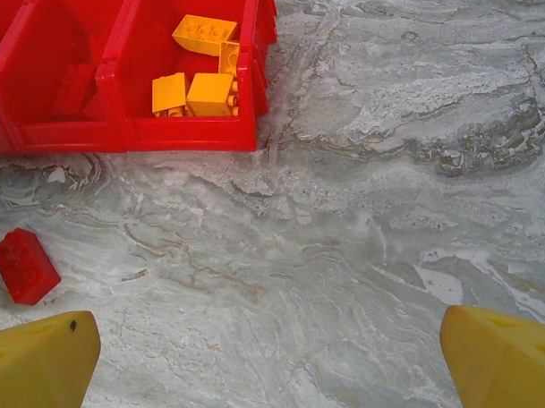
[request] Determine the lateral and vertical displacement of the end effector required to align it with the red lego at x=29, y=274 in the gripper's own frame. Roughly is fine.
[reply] 20 centimetres left / 11 centimetres down
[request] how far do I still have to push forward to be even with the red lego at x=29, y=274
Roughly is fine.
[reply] about 17 centimetres
